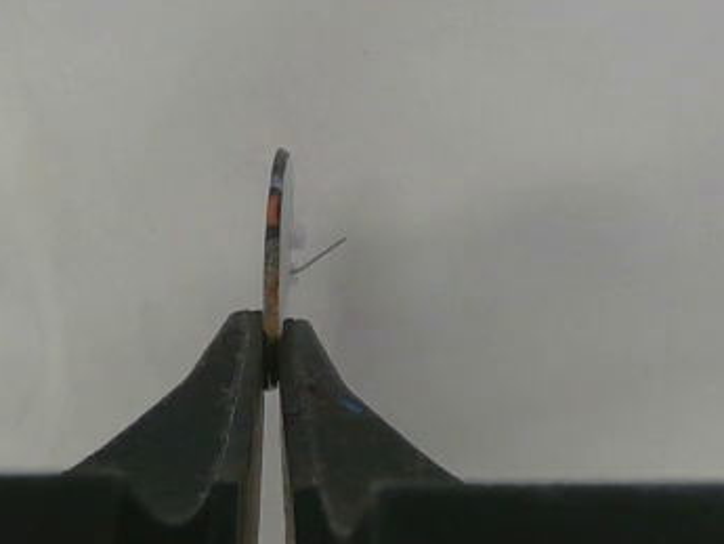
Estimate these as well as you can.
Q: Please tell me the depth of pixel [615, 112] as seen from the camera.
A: It's about 19.6 centimeters away.
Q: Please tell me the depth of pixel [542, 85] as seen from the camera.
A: It's about 20.0 centimeters away.
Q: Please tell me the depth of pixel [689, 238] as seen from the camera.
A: It's about 19.4 centimeters away.
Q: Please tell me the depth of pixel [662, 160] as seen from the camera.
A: It's about 19.4 centimeters away.
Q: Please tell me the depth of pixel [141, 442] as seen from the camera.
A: It's about 8.7 centimeters away.
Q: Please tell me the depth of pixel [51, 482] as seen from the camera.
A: It's about 3.4 centimeters away.
